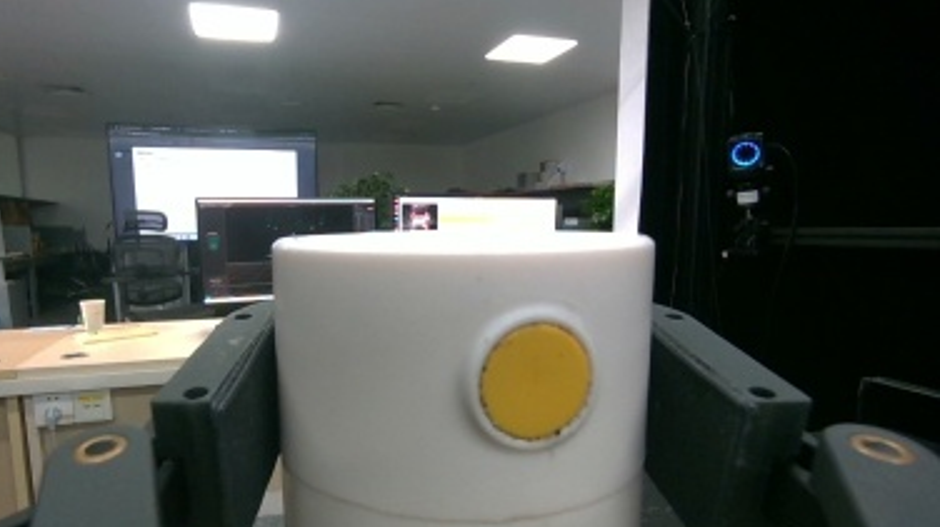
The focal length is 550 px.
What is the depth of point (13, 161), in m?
5.422
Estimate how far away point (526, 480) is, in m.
0.062
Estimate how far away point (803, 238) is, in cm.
100.0
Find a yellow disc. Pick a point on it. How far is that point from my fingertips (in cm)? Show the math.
Where the fingertips would meet: at (456, 335), depth ~ 11.4 cm
Yellow disc: at (536, 373), depth ~ 6.0 cm
Ahead = object depth - fingertip depth = 6.0 - 11.4 = -5.4 cm
Right of the fingertips ~ 0.4 cm
Down from the fingertips ~ 0.1 cm
Total distance = sqrt(ahead**2 + right**2 + down**2) = sqrt((-5.4)**2 + 0.4**2 + 0.1**2) = 5.4 cm
